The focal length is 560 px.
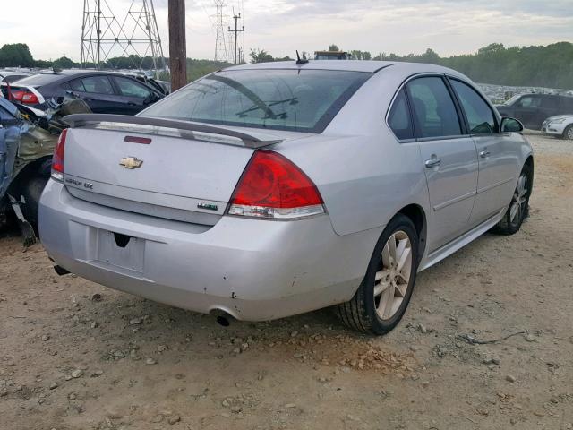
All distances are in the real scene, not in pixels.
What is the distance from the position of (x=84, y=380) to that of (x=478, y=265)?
10.6ft

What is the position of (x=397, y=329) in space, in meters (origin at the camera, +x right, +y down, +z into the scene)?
(0.69, 0.70, 3.43)

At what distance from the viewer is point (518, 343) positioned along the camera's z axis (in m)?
3.28

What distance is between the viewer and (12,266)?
4469mm

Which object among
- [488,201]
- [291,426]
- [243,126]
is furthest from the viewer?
[488,201]

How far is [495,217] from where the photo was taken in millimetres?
5012

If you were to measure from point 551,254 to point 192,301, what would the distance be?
375 centimetres

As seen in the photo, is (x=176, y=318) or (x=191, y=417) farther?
(x=176, y=318)

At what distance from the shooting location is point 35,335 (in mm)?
3244

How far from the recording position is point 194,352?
308cm

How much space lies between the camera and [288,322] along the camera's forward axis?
3449mm

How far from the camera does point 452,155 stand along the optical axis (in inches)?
146

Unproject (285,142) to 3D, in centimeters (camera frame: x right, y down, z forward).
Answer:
(-1, -34, 260)

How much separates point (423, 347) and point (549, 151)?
12905mm

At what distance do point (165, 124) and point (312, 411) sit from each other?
1516mm

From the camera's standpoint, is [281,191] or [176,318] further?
[176,318]

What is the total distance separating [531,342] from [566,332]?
320 millimetres

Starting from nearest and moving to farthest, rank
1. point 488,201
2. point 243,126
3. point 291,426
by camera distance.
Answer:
point 291,426
point 243,126
point 488,201

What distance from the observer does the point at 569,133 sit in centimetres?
1886

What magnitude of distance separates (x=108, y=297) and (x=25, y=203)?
6.13 ft

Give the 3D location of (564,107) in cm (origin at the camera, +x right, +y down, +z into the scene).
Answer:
(1042, -405, 2084)

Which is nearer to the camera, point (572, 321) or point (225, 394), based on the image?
point (225, 394)

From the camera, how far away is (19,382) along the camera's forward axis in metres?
2.75
